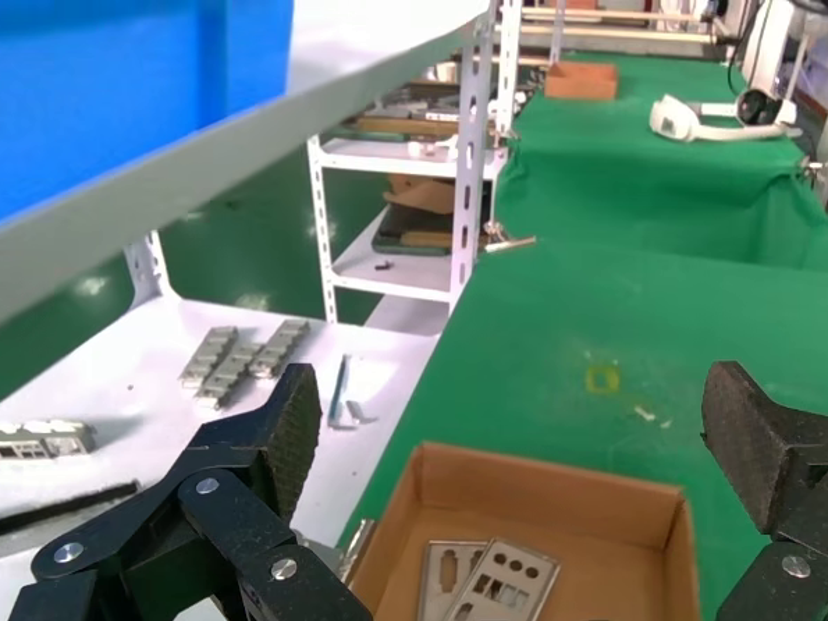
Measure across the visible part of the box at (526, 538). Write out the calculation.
True span ≈ 19.2 cm
Opposite edges: (372, 541), (692, 535)
Apparent span = √((692 - 372)² + (541 - 535)²) = 320 px
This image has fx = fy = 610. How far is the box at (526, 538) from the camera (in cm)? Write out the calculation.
Depth = focal length · true span / apparent span = 610 · 19.2 / 320 = 36.6 cm
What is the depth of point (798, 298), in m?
0.695
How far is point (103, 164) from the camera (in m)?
0.176
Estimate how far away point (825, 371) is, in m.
0.582
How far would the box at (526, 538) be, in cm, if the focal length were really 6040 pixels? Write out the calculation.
Depth = focal length · true span / apparent span = 6040 · 19.2 / 320 = 362.4 cm
